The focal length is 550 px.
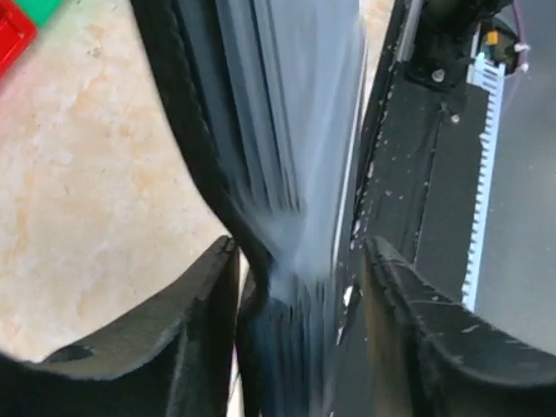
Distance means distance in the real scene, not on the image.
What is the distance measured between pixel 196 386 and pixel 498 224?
509mm

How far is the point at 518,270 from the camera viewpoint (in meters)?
0.53

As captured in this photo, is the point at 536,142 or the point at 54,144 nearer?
the point at 54,144

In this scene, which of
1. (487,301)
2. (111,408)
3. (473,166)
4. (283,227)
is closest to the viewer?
(111,408)

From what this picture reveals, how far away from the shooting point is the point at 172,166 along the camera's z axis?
1.609ft

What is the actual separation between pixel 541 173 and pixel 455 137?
105 mm

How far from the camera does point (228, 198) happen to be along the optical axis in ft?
0.24

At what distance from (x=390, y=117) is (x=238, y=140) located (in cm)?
51.2

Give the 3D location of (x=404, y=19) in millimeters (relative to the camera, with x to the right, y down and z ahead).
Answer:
(146, -219, 614)

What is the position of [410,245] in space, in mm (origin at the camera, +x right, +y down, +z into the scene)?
(125, 34, 510)

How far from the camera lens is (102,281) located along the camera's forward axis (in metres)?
0.44

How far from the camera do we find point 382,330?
109 mm

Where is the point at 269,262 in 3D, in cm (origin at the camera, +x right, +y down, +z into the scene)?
(-0.1, 0.8, 8.5)

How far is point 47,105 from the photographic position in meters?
0.48

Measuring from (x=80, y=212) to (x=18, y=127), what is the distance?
9.4 centimetres

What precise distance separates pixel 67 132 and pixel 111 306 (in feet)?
0.52

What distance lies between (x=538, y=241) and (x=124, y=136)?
418 mm

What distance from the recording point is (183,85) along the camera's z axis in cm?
6.1

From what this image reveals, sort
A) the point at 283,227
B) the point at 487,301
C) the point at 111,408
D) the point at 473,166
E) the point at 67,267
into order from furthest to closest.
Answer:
the point at 473,166 → the point at 487,301 → the point at 67,267 → the point at 283,227 → the point at 111,408

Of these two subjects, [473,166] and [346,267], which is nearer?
[346,267]

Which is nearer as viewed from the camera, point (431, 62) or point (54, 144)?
point (54, 144)

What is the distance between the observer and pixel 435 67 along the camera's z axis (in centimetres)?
58.6

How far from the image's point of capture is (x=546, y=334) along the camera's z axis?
50.8cm
